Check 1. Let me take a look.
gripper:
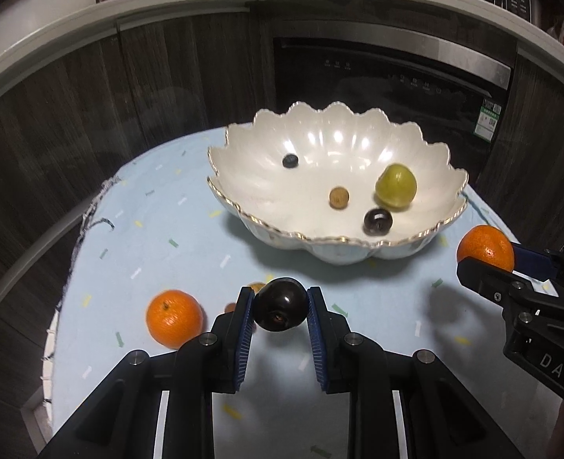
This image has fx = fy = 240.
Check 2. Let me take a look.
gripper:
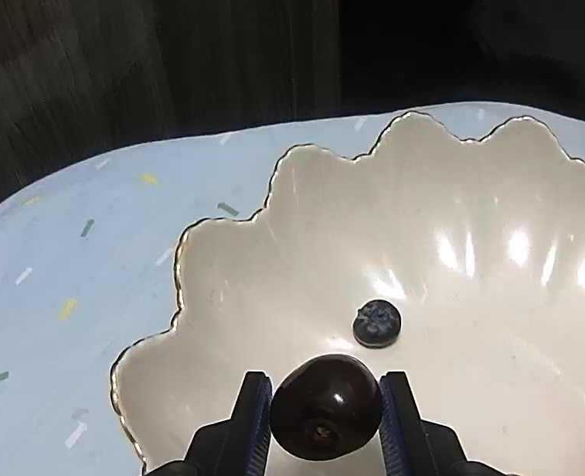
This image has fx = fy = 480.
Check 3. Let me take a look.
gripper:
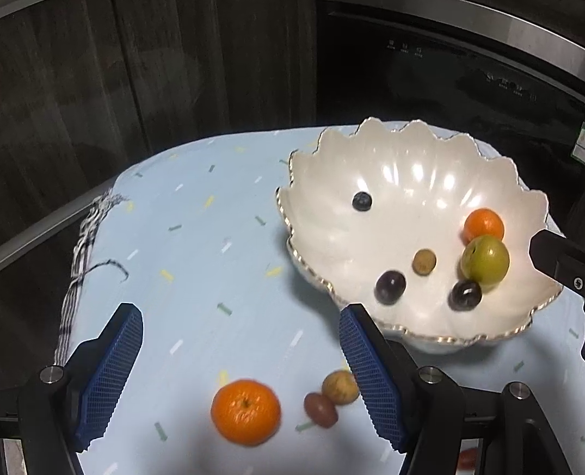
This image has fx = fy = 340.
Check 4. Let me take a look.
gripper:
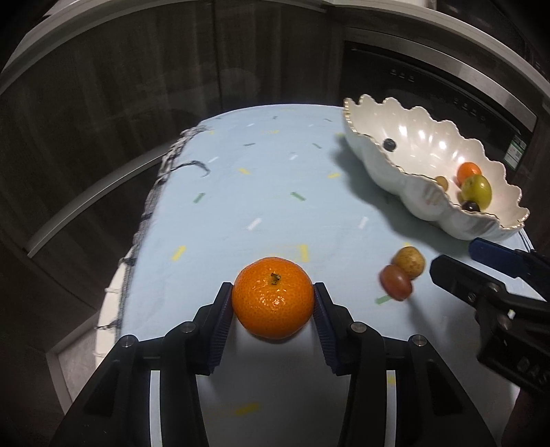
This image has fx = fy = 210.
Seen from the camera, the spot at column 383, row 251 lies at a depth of 16 cm.
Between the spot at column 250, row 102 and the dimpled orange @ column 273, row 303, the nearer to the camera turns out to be the dimpled orange @ column 273, row 303.
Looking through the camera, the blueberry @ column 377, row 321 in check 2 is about 21 cm away.
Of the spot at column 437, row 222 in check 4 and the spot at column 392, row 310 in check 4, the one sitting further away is the spot at column 437, row 222 in check 4.
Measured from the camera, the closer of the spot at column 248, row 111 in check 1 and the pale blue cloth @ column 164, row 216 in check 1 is the pale blue cloth @ column 164, row 216 in check 1.
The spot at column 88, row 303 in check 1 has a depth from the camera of 18 cm.
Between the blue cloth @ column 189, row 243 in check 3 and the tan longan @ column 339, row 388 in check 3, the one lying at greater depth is the blue cloth.
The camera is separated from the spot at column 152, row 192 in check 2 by 31 cm.
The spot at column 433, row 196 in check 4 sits 12 cm from the camera.
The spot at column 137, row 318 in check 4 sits 12 cm from the camera.
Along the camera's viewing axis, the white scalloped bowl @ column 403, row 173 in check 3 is 38 cm out.
